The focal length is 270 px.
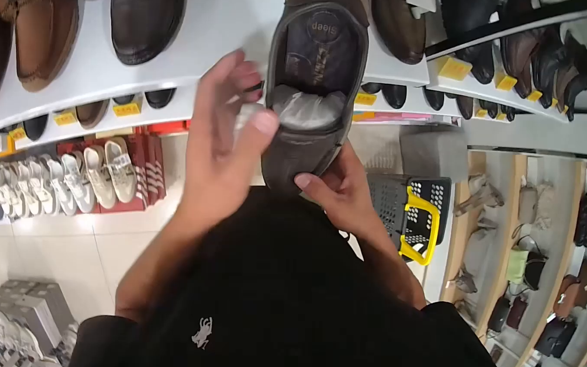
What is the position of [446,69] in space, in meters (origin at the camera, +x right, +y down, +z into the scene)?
(0.288, -0.203, 0.393)

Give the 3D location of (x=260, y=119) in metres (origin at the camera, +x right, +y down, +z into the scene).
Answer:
(-0.023, -0.045, 0.183)

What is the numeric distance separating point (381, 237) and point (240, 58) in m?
0.285

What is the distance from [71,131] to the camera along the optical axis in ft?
1.836

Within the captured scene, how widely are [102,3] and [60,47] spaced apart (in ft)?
0.308

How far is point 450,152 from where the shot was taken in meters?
1.382

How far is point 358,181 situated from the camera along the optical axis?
31.6 centimetres

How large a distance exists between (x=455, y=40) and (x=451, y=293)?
197.6 cm

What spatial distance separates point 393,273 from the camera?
37.1 cm

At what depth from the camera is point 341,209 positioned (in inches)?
12.30

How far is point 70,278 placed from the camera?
119.8 centimetres

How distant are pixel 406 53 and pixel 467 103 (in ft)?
2.671

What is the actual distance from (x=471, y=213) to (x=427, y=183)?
542 millimetres

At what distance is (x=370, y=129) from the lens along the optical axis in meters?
1.601

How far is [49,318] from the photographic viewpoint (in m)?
0.933

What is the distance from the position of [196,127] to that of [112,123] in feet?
1.910

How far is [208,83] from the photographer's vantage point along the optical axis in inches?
8.16

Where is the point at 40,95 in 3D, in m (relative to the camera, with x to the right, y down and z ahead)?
(-0.367, -0.134, 0.237)
